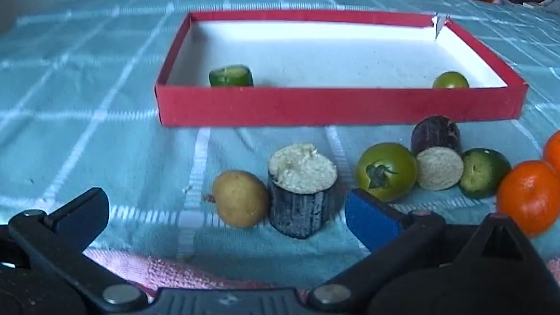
If the robot exchanged the positions of the small green fruit seen at (450, 81) and the dark sugarcane stump, would the small green fruit seen at (450, 81) appear on the left or right of the dark sugarcane stump?
A. left
B. right
Answer:
A. left
Of two statements, 'the green tomato seen at (387, 170) is left of the centre' and 'the green tomato seen at (387, 170) is right of the centre', which is true, the second or the first?
A. the first
B. the second
Answer:
B. the second
Setting something down next to the green tomato seen at (387, 170) but not between the green tomato seen at (387, 170) and the dark sugarcane stump, which side of the green tomato seen at (387, 170) should it go, left or right?
A. right
B. left
Answer:
A. right
Cutting the print down the middle and keeping only the right piece, would you still have most of the small green fruit seen at (450, 81)?
A. yes
B. no
Answer:
A. yes
